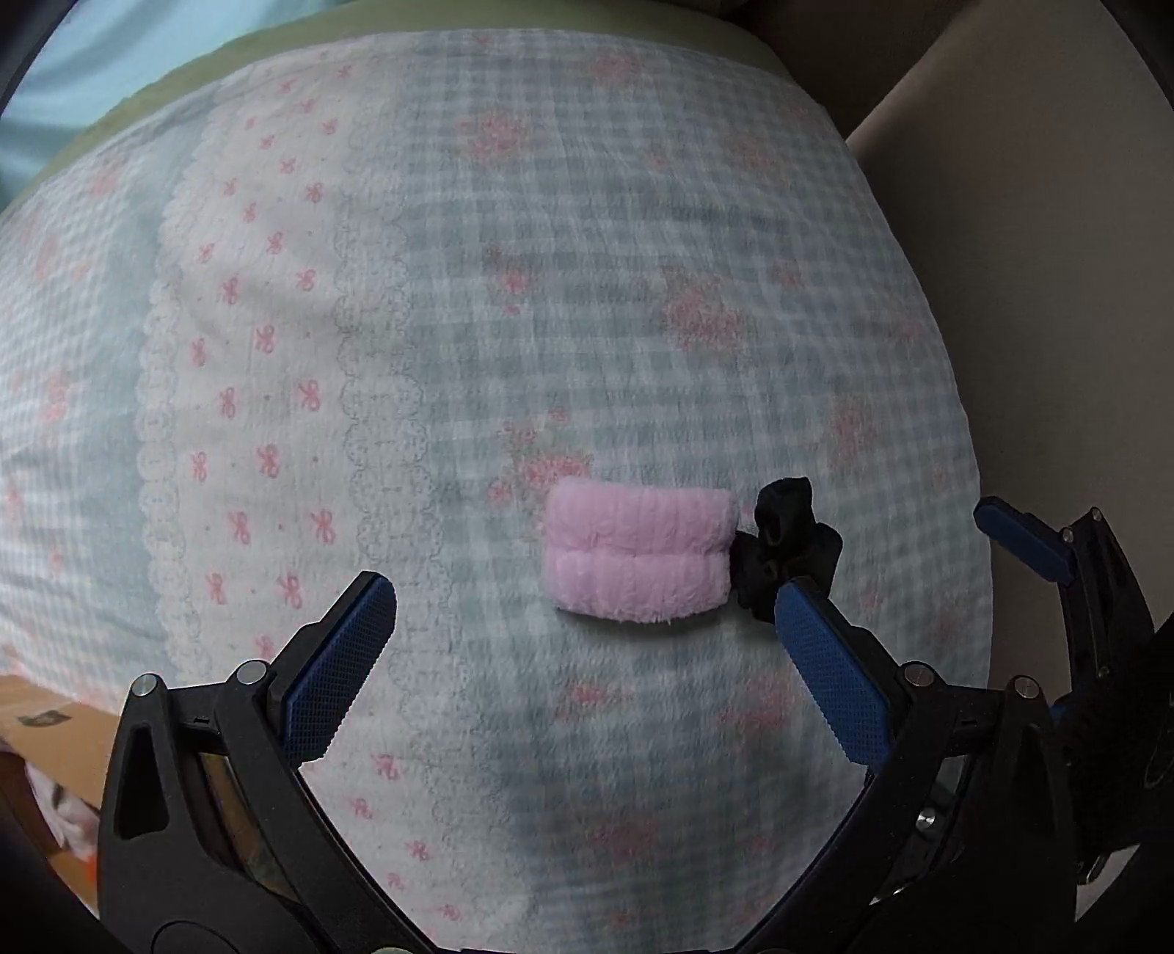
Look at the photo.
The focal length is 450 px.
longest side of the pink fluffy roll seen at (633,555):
7 cm
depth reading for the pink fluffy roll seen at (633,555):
16 cm
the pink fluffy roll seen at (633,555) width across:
5 cm
